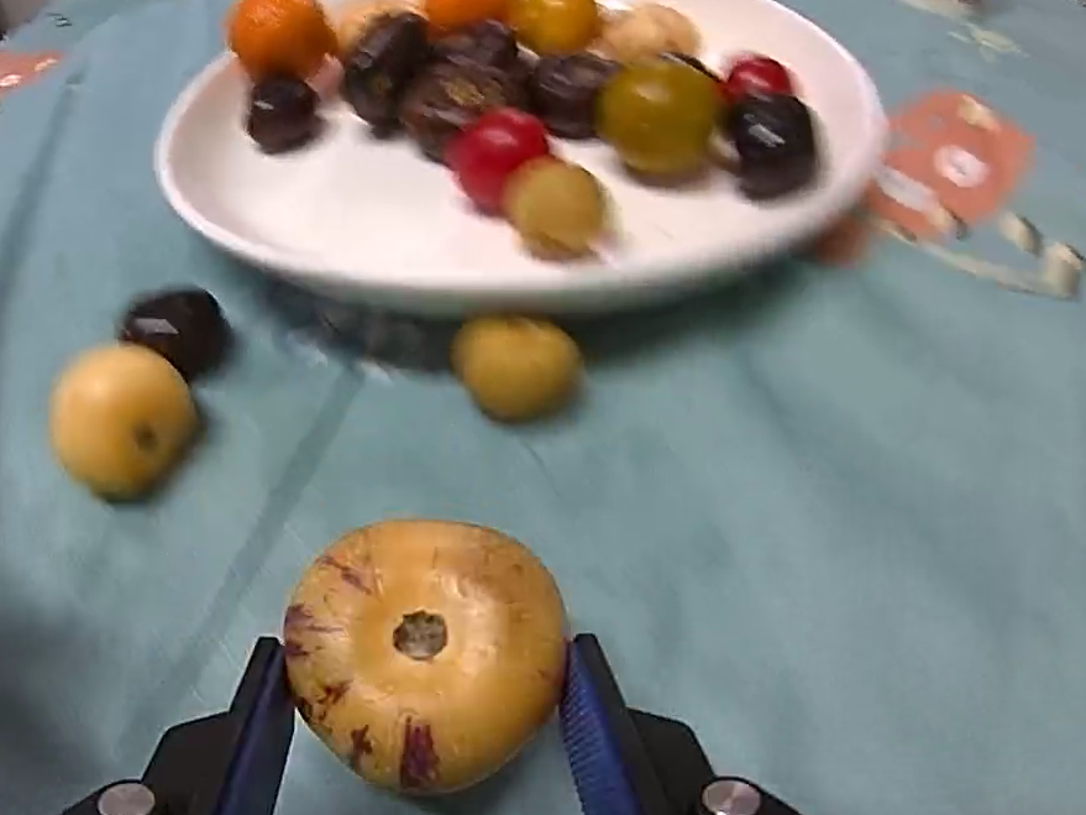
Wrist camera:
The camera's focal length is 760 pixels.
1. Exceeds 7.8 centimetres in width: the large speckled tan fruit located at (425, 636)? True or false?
False
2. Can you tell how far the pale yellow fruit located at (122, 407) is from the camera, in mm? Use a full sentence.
Along the camera's viewing axis, the pale yellow fruit located at (122, 407) is 176 millimetres out.
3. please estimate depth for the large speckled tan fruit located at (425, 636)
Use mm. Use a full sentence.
The range from the camera to the large speckled tan fruit located at (425, 636) is 110 millimetres.
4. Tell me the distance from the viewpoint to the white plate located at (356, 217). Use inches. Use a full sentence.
The white plate located at (356, 217) sits 9.4 inches from the camera.
